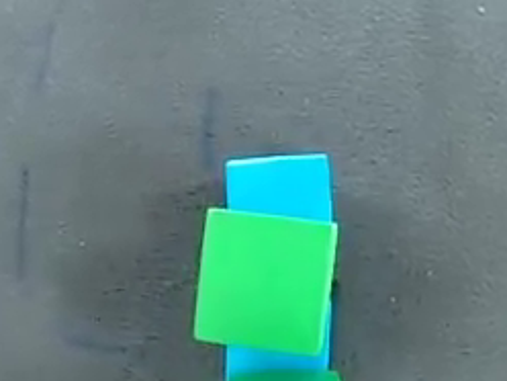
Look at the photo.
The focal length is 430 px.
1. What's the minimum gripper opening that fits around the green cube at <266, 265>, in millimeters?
roughly 30 millimeters
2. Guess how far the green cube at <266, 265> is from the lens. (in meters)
The green cube at <266, 265> sits about 0.096 meters away.
